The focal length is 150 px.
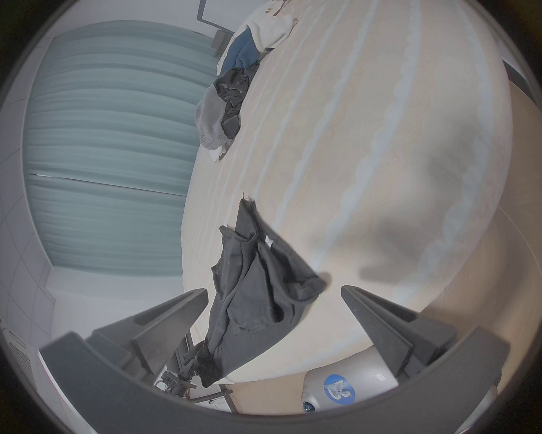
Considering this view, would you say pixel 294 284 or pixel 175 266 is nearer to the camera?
pixel 294 284

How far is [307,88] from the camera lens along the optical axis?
167 millimetres

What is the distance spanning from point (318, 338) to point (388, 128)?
0.208 metres

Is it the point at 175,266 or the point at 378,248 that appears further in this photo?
the point at 175,266

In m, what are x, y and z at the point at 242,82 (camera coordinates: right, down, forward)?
(-0.088, -0.419, 0.352)

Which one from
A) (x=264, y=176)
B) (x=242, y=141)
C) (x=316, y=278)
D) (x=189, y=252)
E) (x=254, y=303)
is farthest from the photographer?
(x=189, y=252)

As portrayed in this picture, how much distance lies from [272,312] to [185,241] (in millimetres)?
1124

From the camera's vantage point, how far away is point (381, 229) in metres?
0.094

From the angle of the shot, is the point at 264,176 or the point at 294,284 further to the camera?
the point at 264,176

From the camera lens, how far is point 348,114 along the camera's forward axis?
0.119m

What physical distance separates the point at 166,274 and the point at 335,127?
2.981 m

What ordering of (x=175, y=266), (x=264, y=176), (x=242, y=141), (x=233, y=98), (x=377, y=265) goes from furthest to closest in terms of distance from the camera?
(x=175, y=266) > (x=233, y=98) > (x=242, y=141) > (x=264, y=176) > (x=377, y=265)

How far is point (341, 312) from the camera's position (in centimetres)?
10.9

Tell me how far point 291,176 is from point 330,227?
0.084 m

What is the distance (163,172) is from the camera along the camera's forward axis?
1331mm

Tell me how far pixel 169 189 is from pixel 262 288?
1.773 meters

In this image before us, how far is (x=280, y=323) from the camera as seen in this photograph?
152 mm

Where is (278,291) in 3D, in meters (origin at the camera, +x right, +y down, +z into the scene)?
(0.008, 0.079, 0.147)

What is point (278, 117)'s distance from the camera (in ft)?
0.709

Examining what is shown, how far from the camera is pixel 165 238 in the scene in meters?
1.792

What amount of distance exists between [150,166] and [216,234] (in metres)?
1.501

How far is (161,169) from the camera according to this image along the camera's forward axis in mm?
1303

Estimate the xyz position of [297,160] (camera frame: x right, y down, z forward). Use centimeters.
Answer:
(3.4, -7.0, 17.4)
